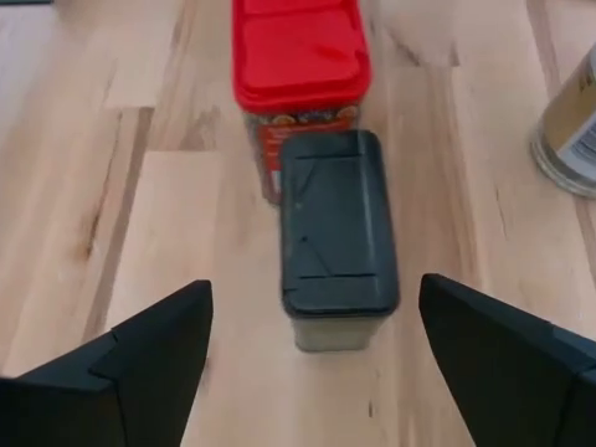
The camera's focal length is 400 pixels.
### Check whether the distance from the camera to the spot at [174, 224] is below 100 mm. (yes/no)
No

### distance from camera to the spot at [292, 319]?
107 mm

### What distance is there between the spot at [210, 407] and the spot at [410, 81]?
201 mm

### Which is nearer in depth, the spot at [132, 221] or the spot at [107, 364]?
The spot at [107, 364]

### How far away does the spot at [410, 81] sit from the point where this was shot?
235 mm

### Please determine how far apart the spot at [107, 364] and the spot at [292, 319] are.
55 mm

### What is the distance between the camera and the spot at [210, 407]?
169 mm

